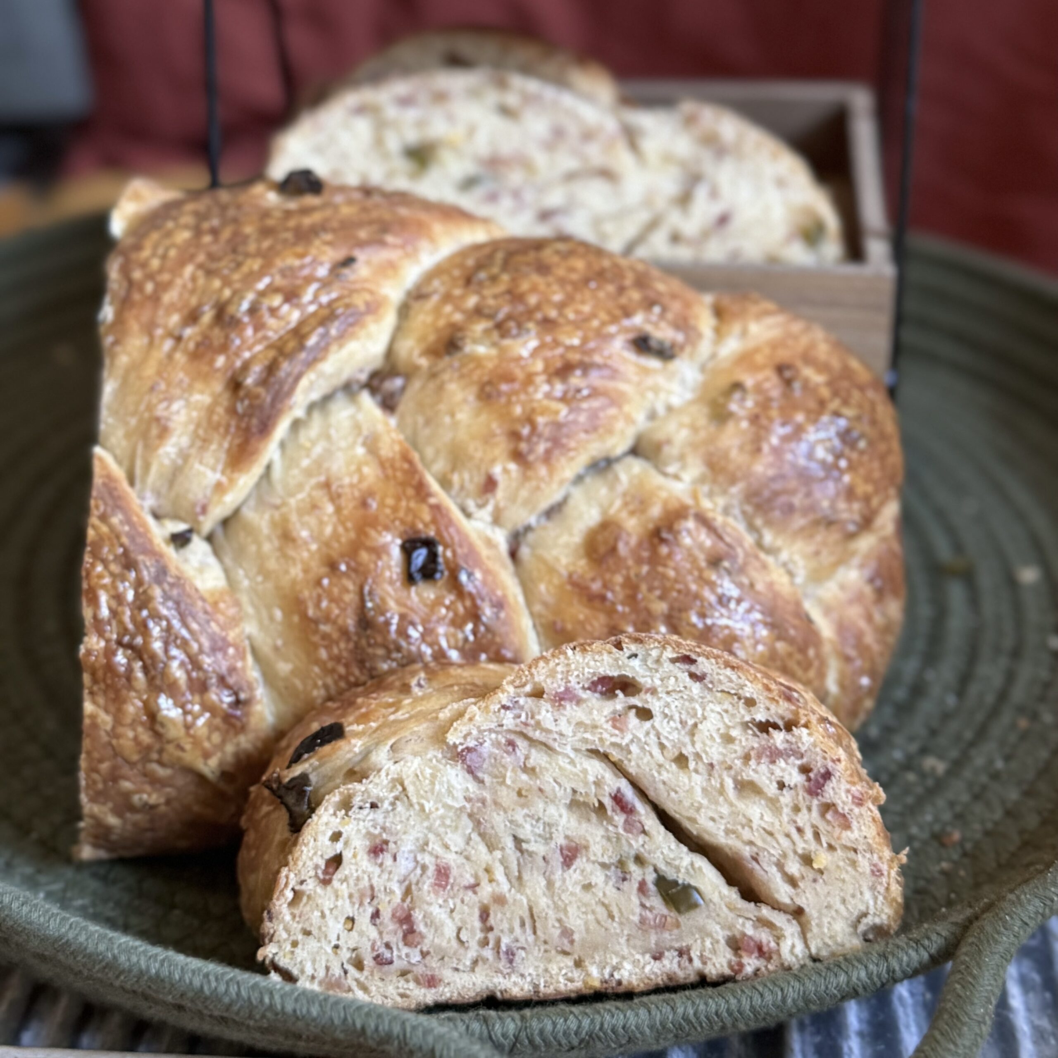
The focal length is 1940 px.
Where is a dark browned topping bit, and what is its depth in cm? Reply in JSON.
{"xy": [292, 798], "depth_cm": 35.6}
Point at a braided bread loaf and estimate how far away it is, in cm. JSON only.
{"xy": [440, 471], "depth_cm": 38.8}
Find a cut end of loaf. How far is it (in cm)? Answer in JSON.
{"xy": [592, 842], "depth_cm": 35.0}
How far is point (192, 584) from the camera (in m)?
0.381
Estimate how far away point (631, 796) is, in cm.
35.0
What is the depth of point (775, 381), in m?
0.405
